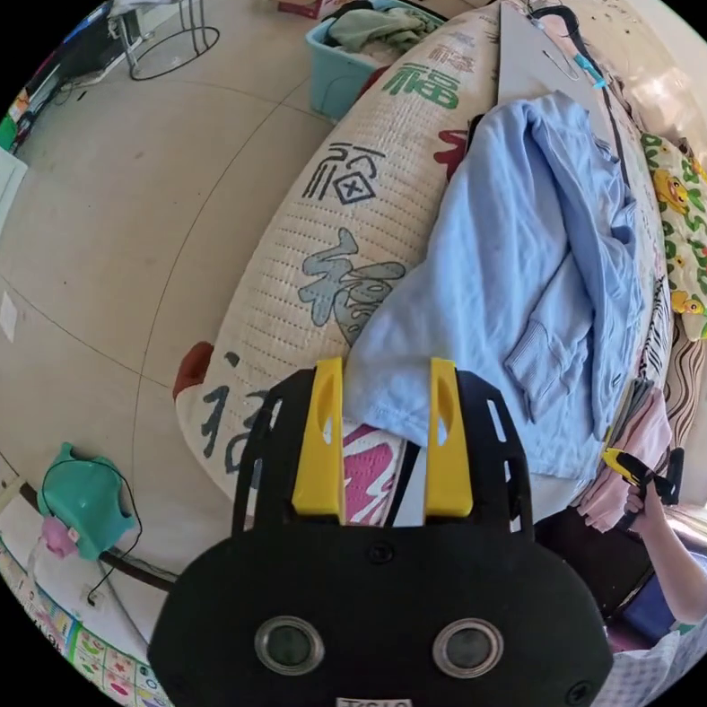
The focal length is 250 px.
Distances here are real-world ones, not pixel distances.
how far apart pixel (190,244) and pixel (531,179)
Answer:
Roughly 77.1 cm.
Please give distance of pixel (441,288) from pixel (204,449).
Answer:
Roughly 26.5 cm.
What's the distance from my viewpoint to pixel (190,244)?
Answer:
Roughly 58.5 cm.
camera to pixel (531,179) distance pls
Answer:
Roughly 22.0 cm.
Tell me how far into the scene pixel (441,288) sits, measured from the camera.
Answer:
Roughly 19.2 cm.
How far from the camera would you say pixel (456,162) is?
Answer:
Roughly 21.1 cm.
